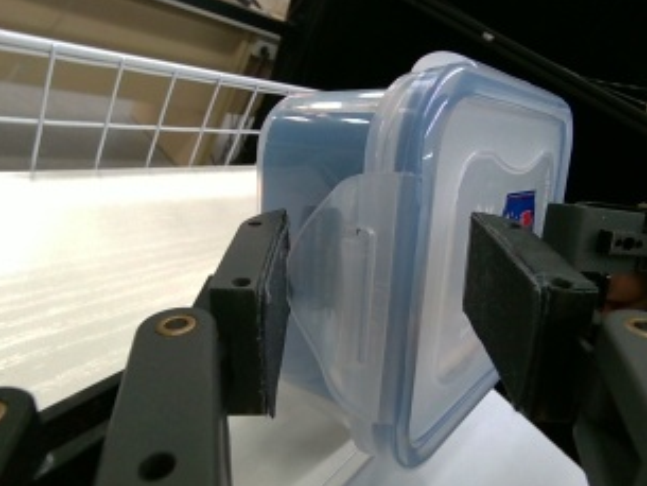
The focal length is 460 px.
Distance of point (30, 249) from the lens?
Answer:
6.2 in
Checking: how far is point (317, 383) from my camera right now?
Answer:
4.9 in
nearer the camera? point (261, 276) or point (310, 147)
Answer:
point (261, 276)
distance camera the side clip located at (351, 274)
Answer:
4.1 in
